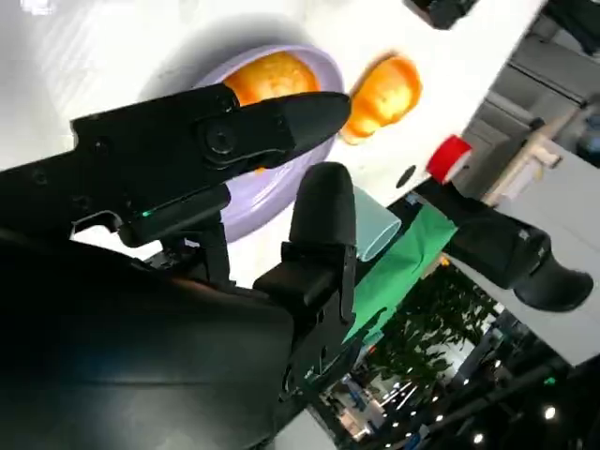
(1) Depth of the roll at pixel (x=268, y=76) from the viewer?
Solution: 9.4 in
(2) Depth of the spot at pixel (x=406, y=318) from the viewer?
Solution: 170.1 in
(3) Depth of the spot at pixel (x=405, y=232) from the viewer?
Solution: 43.5 in
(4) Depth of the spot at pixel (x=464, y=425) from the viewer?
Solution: 171.2 in
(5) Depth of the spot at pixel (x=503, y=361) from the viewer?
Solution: 170.0 in
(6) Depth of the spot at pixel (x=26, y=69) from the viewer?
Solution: 6.6 in
